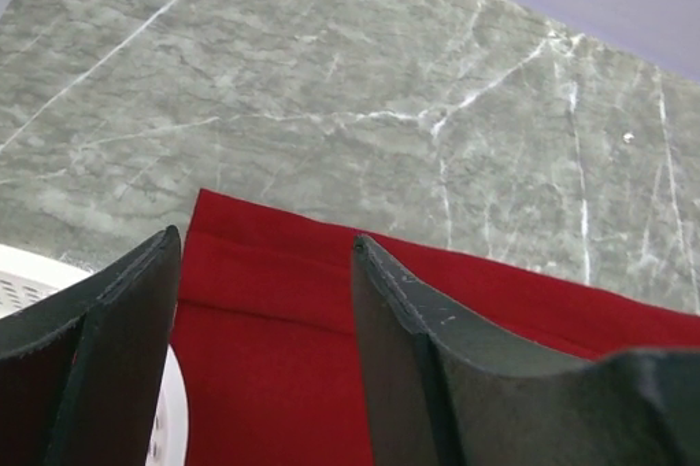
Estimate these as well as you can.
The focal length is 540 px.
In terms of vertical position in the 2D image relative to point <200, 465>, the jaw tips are further up.
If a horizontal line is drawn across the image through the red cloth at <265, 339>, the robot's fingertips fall above it.
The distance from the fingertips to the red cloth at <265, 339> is 20.5 centimeters.
